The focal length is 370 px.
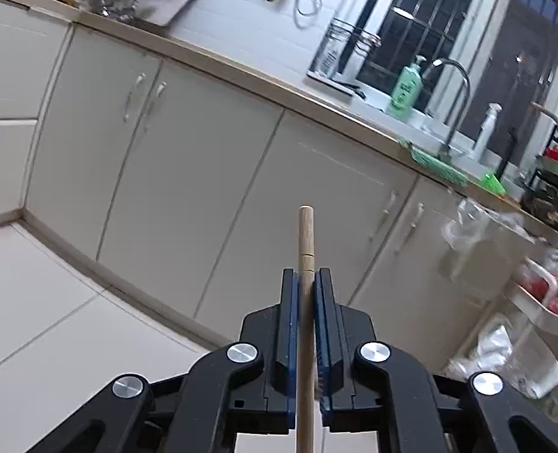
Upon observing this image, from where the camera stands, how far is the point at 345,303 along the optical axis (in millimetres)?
977

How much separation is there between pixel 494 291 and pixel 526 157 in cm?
96.5

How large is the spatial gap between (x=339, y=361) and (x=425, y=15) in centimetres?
169.2

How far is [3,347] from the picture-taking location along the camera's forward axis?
69.3 centimetres

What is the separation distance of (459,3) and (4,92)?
1.811 m

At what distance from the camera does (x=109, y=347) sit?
0.911 meters

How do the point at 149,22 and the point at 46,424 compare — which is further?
the point at 149,22

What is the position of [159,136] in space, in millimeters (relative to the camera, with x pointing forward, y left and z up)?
(953, 332, 240)

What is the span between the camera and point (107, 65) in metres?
0.925

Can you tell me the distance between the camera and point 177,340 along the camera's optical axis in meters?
1.076

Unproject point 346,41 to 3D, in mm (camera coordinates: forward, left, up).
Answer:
(1382, -280, 771)

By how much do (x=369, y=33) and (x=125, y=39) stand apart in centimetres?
100.3

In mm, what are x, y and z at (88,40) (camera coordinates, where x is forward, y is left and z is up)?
(916, 601, 550)

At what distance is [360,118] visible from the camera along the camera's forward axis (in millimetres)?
1351

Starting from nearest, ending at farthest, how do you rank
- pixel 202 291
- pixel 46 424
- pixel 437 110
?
1. pixel 46 424
2. pixel 202 291
3. pixel 437 110

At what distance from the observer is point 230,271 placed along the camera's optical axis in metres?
1.020

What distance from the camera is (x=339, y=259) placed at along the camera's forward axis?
949 millimetres

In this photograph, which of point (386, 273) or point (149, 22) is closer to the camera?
point (386, 273)

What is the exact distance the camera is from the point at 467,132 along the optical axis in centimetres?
140.6

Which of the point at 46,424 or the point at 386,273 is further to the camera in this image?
the point at 386,273

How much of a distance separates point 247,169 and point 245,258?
244mm

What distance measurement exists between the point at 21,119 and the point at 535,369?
1.594 meters

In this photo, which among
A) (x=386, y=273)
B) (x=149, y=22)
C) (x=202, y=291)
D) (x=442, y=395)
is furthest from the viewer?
(x=149, y=22)
